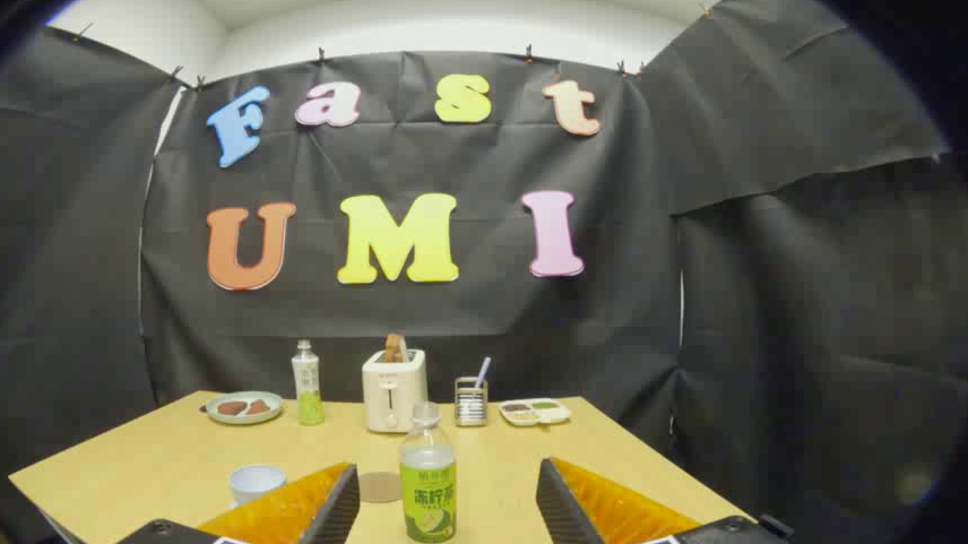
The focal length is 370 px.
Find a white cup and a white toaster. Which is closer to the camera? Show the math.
White cup: at (255, 484), depth ≈ 34.2 cm
White toaster: at (395, 389), depth ≈ 69.9 cm
Comparison: 34.2 < 69.9
Closer: white cup
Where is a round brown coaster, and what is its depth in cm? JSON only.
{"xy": [380, 486], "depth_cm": 48.7}
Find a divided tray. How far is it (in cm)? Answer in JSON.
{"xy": [535, 412], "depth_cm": 77.8}
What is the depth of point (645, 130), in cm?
100.2
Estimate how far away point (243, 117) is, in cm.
95.7
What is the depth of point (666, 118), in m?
0.907
